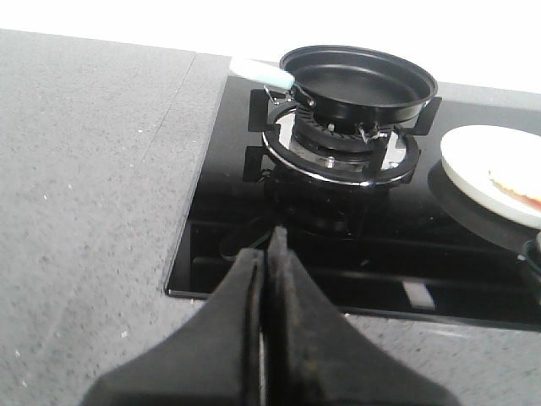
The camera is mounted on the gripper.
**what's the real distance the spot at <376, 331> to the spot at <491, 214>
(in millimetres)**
196 mm

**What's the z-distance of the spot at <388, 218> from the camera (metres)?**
0.379 m

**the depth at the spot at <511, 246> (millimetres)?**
366 mm

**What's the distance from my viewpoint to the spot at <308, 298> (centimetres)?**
8.6 cm

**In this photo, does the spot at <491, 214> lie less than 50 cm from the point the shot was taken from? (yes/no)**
yes

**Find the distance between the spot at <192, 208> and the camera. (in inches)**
14.3 in

